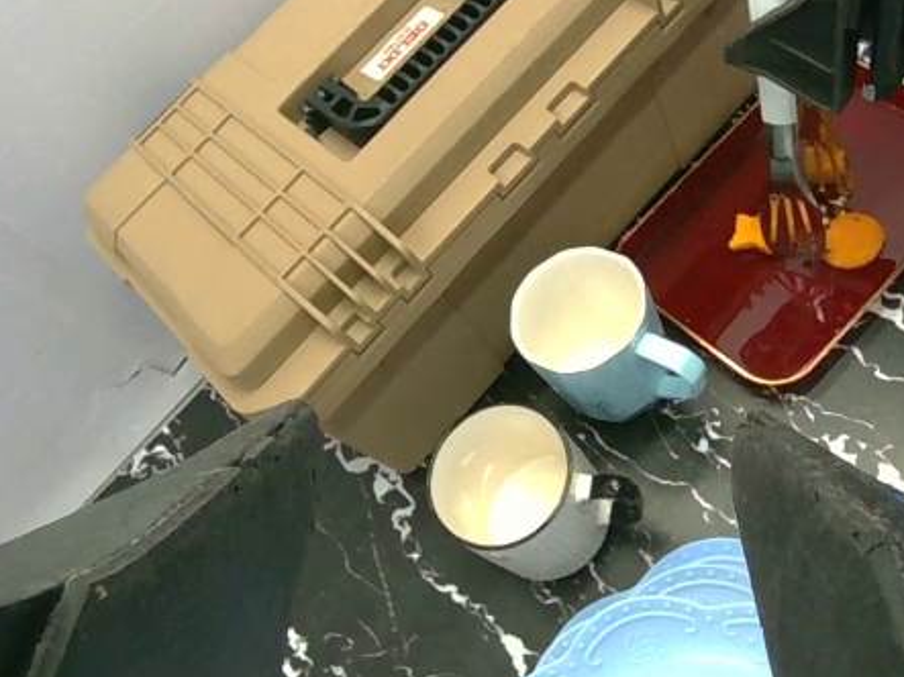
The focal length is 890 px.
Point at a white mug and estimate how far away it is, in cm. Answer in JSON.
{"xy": [525, 500], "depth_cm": 49.5}
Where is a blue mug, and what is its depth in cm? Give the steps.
Location: (586, 321)
Endpoints: (544, 261), (646, 408)
Span in the image = sqrt((646 - 544)^2 + (408 - 261)^2) = 179 px
Actual span ≈ 11.3 cm
Depth = focal length * actual span / span in the image = 890 * 11.3 / 179 = 56.2 cm
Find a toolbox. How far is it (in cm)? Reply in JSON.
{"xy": [441, 127], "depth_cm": 47.3}
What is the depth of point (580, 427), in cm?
60.2
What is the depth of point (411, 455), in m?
0.606
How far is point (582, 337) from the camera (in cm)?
51.4
